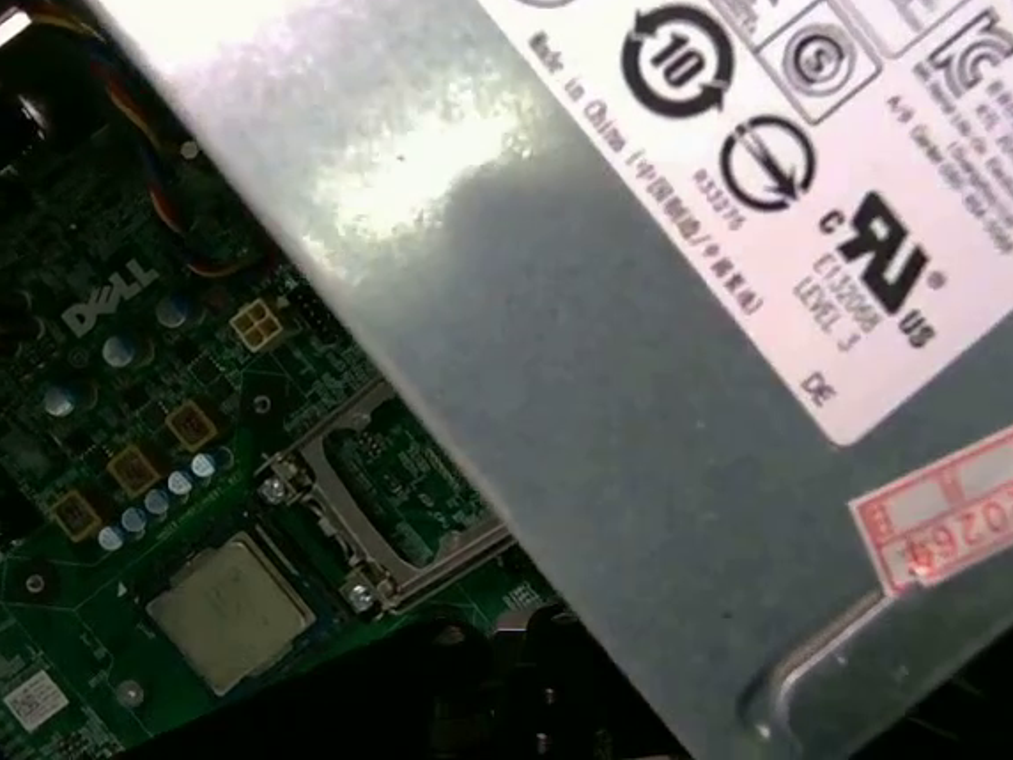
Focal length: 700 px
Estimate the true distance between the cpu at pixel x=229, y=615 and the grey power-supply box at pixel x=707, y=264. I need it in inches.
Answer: Around 7.1 in, point to point.
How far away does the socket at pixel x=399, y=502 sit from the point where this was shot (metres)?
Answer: It's 0.185 m away.
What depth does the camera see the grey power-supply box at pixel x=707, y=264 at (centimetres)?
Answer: Approximately 4.3 cm.
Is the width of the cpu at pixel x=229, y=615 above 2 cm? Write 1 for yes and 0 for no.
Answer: 1
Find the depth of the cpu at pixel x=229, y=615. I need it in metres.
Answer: It's about 0.178 m away.
